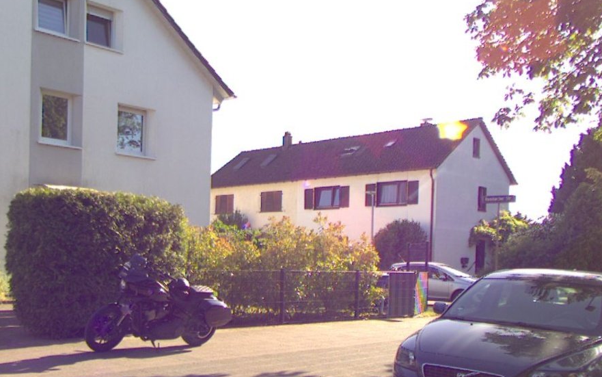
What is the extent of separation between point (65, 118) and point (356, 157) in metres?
24.3

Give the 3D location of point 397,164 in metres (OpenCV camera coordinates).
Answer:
(4.88, -1.13, 37.60)

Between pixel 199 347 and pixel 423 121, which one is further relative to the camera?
pixel 423 121

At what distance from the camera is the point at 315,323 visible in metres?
13.5

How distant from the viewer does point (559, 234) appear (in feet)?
103

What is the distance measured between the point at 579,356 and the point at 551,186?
76.6 metres

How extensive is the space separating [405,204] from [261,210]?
10.3 m

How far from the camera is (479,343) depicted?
601 centimetres

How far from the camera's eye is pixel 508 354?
5.77 meters

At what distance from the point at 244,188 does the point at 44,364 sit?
37.9 metres

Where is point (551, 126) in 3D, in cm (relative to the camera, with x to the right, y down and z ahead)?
(455, -105, 1393)

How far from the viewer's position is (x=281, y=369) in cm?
804

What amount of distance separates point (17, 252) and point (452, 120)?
33906mm

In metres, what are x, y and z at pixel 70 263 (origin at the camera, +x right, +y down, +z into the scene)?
(-3.34, 1.02, 9.44)

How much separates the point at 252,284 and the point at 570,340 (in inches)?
309

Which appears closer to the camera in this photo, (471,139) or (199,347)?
(199,347)

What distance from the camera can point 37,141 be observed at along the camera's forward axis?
55.7ft

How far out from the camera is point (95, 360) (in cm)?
783

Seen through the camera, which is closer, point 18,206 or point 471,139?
point 18,206

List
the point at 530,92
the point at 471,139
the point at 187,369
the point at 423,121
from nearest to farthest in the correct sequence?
the point at 187,369
the point at 530,92
the point at 471,139
the point at 423,121

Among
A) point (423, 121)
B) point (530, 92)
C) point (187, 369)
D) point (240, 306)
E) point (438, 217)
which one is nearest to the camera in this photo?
point (187, 369)

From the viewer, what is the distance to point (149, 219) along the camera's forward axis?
10795 millimetres

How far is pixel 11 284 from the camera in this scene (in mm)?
9773
